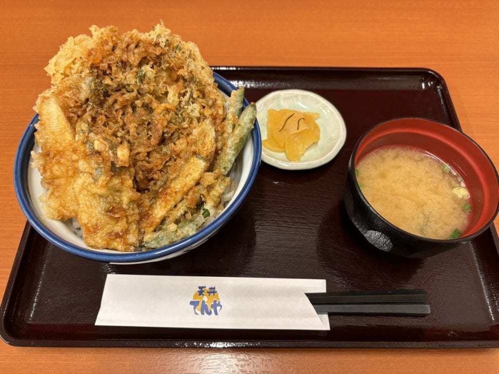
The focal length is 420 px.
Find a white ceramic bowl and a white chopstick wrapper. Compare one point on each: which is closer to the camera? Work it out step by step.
White ceramic bowl: at (78, 244), depth: about 24.5 cm
White chopstick wrapper: at (211, 302), depth: about 27.0 cm
Comparison: 24.5 < 27.0
Closer to the camera: white ceramic bowl
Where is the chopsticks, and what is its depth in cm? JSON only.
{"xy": [373, 302], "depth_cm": 27.3}
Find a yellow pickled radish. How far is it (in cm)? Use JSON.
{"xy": [291, 132], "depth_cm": 35.0}
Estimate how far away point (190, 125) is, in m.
0.268
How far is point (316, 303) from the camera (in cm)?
27.2
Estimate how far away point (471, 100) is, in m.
0.403
